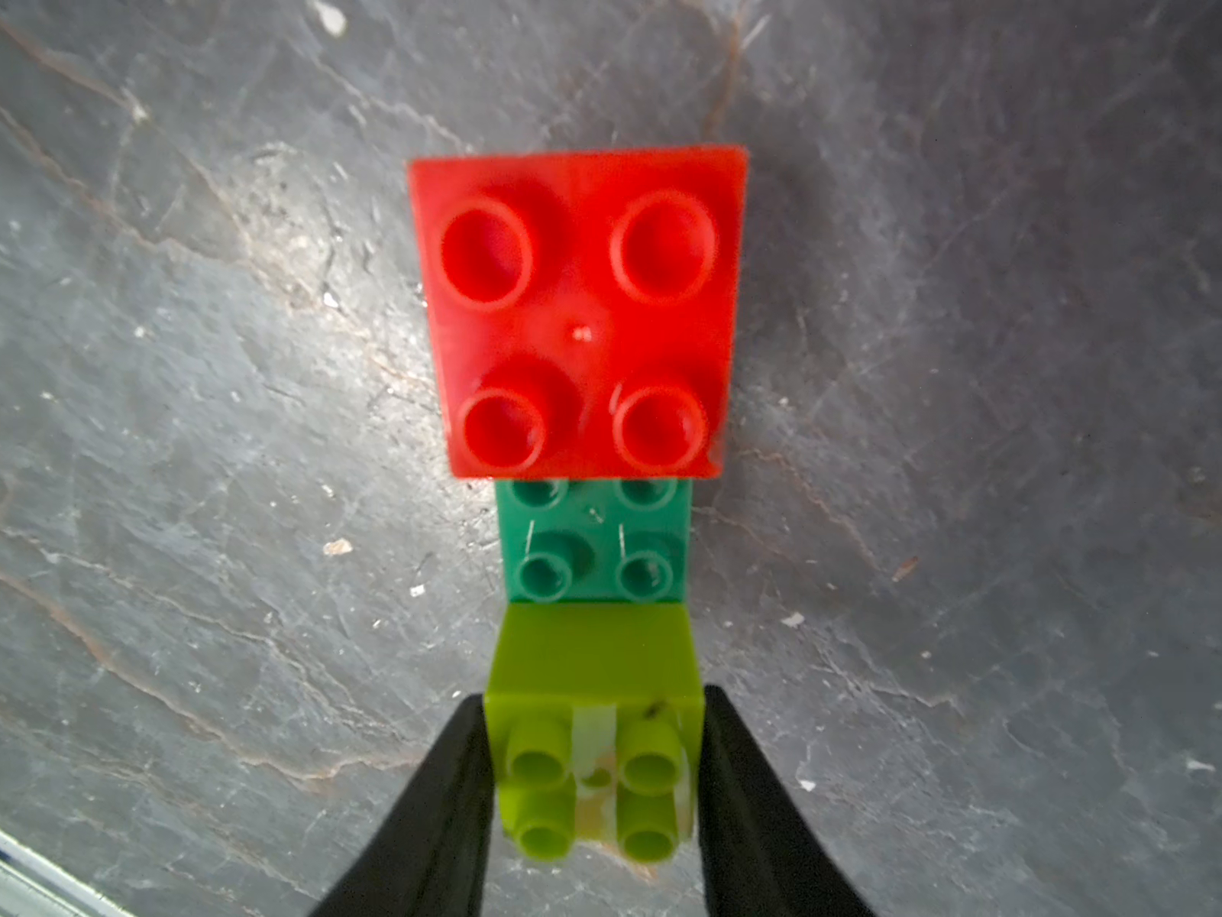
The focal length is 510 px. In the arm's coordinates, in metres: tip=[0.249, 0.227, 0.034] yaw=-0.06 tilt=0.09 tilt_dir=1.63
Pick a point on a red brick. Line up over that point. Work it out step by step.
Red brick: at (581, 318)
Spot straight below the gripper: (591, 739)
Offset right in the image ≈ -0.001 m
Offset up in the image ≈ 0.074 m
Image right, in the arm's axes = (cos(yaw), sin(yaw)) = (cos(-0.06), sin(-0.06)) = (0.998, -0.060)
Image up, in the arm's axes = (-sin(yaw), cos(yaw)) = (0.060, 0.998)
Move = offset right × image right + offset up × image up = -0.001 × (0.998, -0.060) + 0.074 × (0.060, 0.998) = (0.003, 0.074) m
New position = tip + move = (0.249, 0.227) + (0.003, 0.074) = (0.252, 0.301) m
Distance to move = √(0.003² + 0.074²) = 0.074 m
Lined up already (within 0.02 m)? 0.074 ≥ 0.02, so no
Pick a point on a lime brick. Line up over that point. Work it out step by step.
Lime brick: at (593, 659)
Spot straight below the gripper: (591, 739)
Offset right in the image ≈ 0.000 m
Offset up in the image ≈ 0.022 m
Image right, in the arm's axes = (cos(yaw), sin(yaw)) = (cos(-0.06), sin(-0.06)) = (0.998, -0.060)
Image up, in the arm's axes = (-sin(yaw), cos(yaw)) = (0.060, 0.998)
Move = offset right × image right + offset up × image up = 0.000 × (0.998, -0.060) + 0.022 × (0.060, 0.998) = (0.001, 0.022) m
New position = tip + move = (0.249, 0.227) + (0.001, 0.022) = (0.250, 0.249) m
Distance to move = √(0.001² + 0.022²) = 0.022 m
Lined up already (within 0.02 m)? 0.022 ≥ 0.02, so no
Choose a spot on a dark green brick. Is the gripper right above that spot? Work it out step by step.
Dark green brick: at (596, 547)
Spot straight below the gripper: (591, 739)
Offset right in the image ≈ 0.000 m
Offset up in the image ≈ 0.036 m
Image right, in the arm's axes = (cos(yaw), sin(yaw)) = (cos(-0.06), sin(-0.06)) = (0.998, -0.060)
Image up, in the arm's axes = (-sin(yaw), cos(yaw)) = (0.060, 0.998)
Move = offset right × image right + offset up × image up = 0.000 × (0.998, -0.060) + 0.036 × (0.060, 0.998) = (0.002, 0.036) m
New position = tip + move = (0.249, 0.227) + (0.002, 0.036) = (0.251, 0.263) m
Distance to move = √(0.002² + 0.036²) = 0.036 m
Lined up (within 0.02 m)? 0.036 ≥ 0.02, so no
